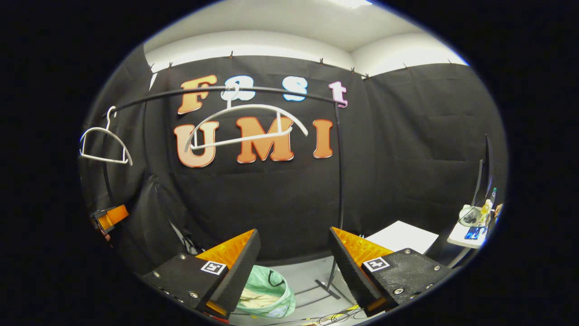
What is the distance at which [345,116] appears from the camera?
3.648ft

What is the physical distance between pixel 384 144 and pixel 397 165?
0.249 meters

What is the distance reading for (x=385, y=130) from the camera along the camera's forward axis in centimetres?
109.6

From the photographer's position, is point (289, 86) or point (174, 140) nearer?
point (174, 140)

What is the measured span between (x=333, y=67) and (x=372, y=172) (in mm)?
1234

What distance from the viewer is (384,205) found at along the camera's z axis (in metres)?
1.115

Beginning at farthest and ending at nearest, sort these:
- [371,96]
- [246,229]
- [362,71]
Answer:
[362,71], [371,96], [246,229]

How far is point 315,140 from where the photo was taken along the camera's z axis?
1031 mm

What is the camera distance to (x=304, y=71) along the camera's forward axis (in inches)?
38.92

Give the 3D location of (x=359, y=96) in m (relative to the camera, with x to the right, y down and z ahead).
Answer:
(0.689, -0.787, 1.164)

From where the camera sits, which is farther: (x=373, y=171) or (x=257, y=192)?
(x=373, y=171)

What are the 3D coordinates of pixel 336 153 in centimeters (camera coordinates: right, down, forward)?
(36.0, -11.4, 109.2)

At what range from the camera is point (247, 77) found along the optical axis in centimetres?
85.6

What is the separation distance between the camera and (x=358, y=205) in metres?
1.187

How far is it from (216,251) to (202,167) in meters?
0.914

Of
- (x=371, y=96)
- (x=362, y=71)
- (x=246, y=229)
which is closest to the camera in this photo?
(x=246, y=229)

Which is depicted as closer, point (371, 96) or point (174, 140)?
point (174, 140)

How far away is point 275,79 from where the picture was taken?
0.922 metres

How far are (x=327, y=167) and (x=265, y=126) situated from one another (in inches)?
22.32

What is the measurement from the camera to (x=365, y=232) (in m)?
1.235

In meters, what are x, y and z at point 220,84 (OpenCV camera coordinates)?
(-0.513, -0.673, 0.803)

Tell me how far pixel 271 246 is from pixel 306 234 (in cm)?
30.5

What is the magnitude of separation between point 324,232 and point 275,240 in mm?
426
